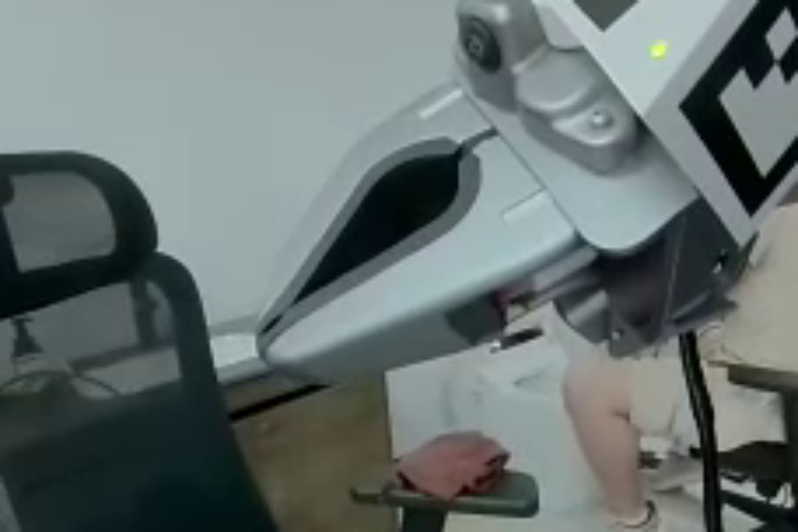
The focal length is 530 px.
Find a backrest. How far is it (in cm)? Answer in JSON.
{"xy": [15, 432], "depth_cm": 49.0}
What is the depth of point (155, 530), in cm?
59.7
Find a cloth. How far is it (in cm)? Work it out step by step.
Position in the image: (463, 463)
Edges: (401, 478), (507, 452)
Size in the image = √((507 − 401)² + (478 − 452)²) = 109 px
Actual size ≈ 14.1 cm
Distance = focal length × actual size ÷ size in the image = 530 × 14.1 ÷ 109 = 68.6 cm
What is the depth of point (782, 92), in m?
0.089
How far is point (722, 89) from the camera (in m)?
0.088
